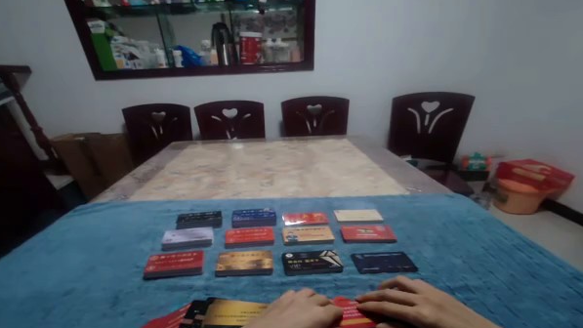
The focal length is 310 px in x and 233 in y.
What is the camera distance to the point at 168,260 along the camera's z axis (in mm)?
441

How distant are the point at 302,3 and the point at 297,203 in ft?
5.66

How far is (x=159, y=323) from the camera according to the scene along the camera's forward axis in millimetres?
326

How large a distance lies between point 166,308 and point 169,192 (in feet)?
1.65

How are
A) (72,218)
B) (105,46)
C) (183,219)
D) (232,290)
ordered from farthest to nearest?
(105,46) → (72,218) → (183,219) → (232,290)

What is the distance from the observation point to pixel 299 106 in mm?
1969

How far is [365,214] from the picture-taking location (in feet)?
2.07

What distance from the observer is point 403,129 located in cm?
201.1

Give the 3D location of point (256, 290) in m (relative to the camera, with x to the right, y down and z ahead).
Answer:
(-0.047, 0.231, 0.390)

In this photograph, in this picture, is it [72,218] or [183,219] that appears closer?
[183,219]

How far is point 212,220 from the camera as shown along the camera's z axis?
579 millimetres

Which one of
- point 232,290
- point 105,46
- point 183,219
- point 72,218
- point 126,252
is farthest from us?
point 105,46

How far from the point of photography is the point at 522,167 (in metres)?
2.08

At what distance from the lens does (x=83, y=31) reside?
5.843 ft

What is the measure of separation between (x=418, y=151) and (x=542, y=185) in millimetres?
795

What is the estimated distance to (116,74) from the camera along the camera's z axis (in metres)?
1.96

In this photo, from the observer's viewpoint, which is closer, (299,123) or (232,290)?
(232,290)

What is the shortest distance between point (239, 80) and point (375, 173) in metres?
1.40

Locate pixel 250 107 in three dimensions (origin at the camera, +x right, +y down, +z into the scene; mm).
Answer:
(-249, -437, 1930)

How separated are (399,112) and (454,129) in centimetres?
33.1

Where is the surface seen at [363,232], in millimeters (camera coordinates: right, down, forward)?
(131, 166, 552)

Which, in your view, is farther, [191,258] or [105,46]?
[105,46]

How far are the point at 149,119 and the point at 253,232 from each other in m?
1.76
